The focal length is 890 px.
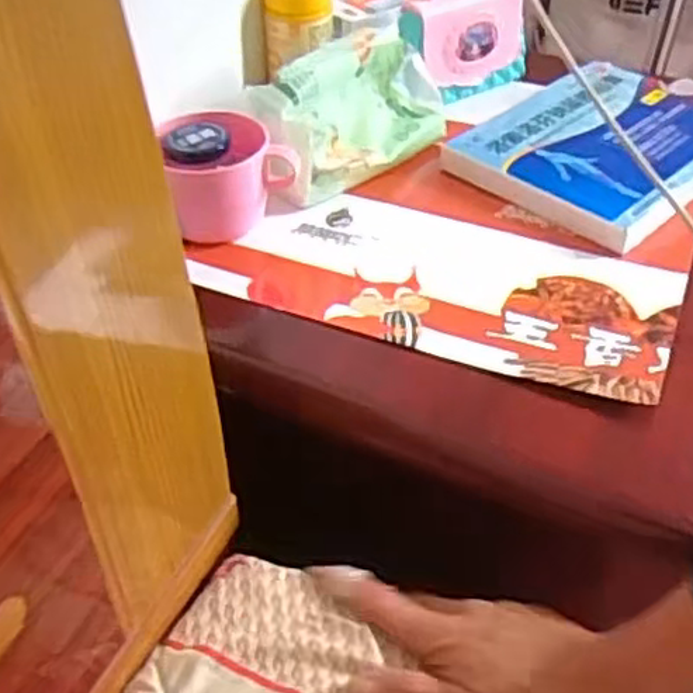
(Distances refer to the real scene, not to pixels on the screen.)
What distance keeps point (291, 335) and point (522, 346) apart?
13.2 centimetres

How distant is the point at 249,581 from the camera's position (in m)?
0.467

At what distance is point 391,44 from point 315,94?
9.3 cm

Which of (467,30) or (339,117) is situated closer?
(339,117)

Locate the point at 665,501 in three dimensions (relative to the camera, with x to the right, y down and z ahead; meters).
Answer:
(0.151, 0.072, 0.438)

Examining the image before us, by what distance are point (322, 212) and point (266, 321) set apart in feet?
0.371

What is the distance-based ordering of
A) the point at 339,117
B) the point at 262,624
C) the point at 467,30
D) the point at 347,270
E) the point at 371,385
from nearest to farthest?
the point at 262,624 < the point at 371,385 < the point at 347,270 < the point at 339,117 < the point at 467,30

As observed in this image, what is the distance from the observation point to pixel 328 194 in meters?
0.612

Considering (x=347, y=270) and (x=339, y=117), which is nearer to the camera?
(x=347, y=270)

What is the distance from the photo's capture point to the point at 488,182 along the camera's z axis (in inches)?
24.52

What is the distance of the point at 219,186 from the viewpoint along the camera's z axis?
0.539 m

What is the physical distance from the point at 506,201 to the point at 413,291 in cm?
11.8

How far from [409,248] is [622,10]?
964 millimetres

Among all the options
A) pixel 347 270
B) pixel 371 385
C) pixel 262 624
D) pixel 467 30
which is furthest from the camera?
pixel 467 30

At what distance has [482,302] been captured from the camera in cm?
54.1

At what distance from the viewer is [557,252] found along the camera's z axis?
0.575 metres

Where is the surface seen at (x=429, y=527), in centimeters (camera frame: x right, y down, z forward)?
(5.6, 12.2, 61.8)

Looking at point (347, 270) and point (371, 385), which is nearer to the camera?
point (371, 385)

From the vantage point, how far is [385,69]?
65.0 cm

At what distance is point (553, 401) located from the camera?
1.576 ft

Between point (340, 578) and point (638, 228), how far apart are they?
0.292 meters

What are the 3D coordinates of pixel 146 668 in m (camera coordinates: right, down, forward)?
(-0.096, 0.154, 0.435)

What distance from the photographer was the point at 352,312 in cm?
53.2
